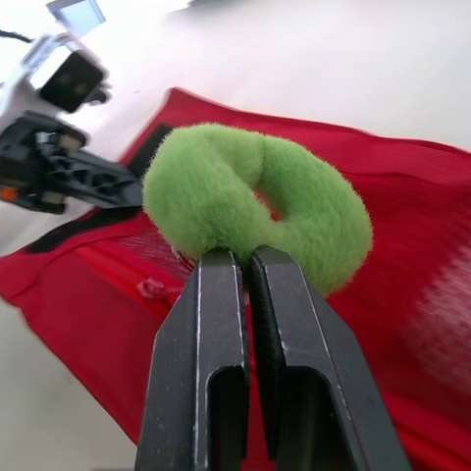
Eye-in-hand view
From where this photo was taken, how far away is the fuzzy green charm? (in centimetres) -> 10.0 cm
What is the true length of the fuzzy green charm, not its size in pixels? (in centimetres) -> 6.6 cm
